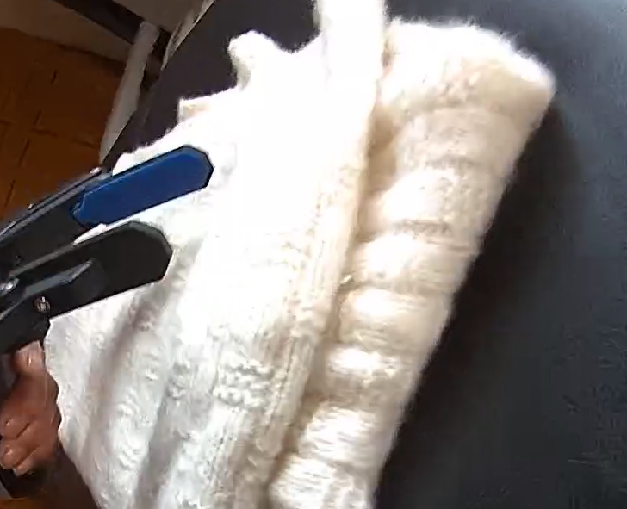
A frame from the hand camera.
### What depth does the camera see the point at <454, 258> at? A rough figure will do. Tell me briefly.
148mm, roughly.

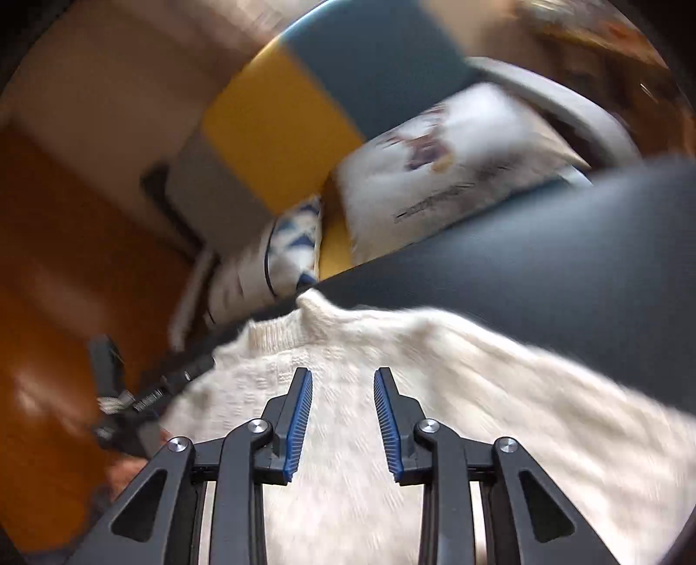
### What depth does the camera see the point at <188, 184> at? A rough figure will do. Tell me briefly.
786mm, roughly.

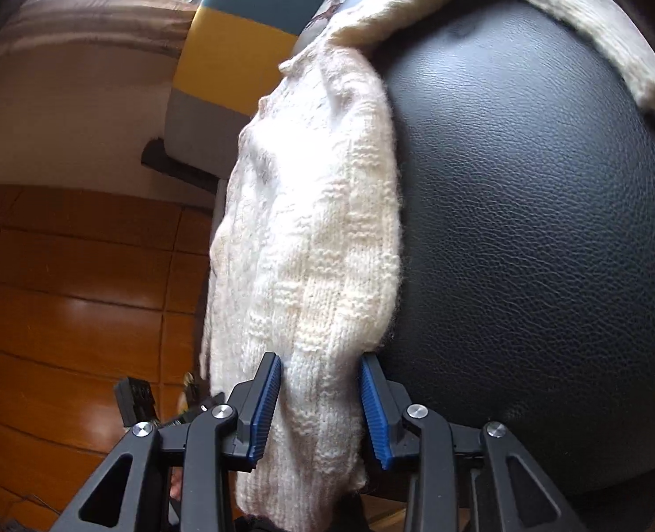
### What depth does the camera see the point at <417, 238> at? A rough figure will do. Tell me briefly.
134mm, roughly.

